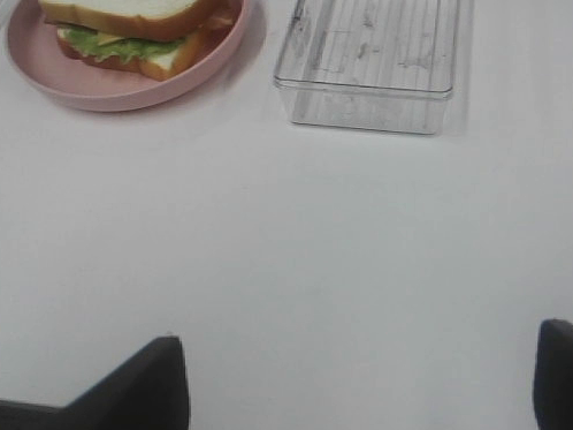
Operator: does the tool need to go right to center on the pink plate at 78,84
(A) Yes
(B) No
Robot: B
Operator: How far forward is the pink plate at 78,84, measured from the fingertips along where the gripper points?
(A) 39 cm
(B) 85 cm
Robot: A
